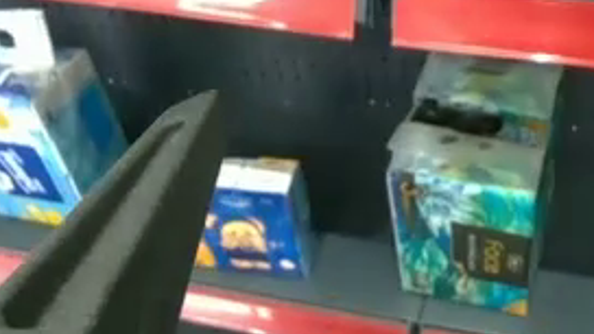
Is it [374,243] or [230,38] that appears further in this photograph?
[230,38]

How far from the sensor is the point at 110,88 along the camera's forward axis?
104.5cm

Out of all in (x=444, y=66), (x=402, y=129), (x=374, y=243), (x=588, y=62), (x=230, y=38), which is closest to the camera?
(x=588, y=62)

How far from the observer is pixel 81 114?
791mm

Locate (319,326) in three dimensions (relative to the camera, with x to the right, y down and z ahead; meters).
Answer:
(0.028, 0.160, 0.742)

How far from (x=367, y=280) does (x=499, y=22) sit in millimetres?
401

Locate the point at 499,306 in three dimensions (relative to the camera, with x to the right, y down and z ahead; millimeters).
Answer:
(202, 140, 701)

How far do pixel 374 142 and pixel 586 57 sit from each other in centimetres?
49.8

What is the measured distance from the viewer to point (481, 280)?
675 mm

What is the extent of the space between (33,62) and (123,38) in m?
0.217

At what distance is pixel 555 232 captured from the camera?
0.765 m

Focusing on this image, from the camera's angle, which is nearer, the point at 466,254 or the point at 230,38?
the point at 466,254

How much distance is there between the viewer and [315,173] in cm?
87.6

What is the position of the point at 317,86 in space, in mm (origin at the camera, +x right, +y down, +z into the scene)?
(31, -100, 913)

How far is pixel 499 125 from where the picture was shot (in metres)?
0.625

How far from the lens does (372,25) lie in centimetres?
45.5

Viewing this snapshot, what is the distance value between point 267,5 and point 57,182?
0.417 metres

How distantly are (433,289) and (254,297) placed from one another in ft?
0.595

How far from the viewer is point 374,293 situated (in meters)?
0.743

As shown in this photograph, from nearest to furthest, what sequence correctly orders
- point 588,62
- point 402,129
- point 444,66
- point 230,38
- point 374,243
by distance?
point 588,62, point 402,129, point 444,66, point 374,243, point 230,38

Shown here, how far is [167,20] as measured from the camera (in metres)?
0.932

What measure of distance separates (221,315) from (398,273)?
0.608 feet

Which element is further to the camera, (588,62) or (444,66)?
(444,66)
